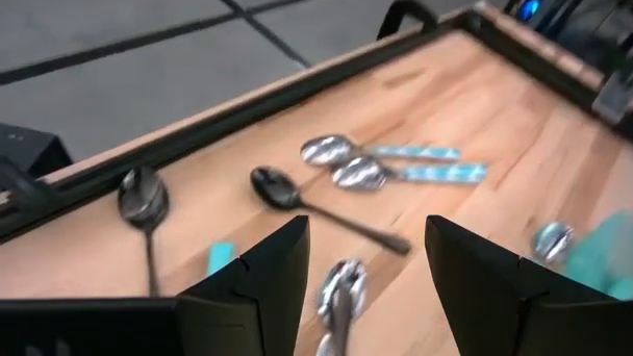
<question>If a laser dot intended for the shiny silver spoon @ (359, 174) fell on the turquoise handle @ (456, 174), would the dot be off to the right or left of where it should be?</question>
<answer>Right.</answer>
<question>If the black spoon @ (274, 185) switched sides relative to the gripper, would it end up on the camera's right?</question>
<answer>Yes.</answer>
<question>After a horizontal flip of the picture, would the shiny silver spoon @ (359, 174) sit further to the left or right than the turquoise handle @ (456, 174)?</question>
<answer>Right.</answer>
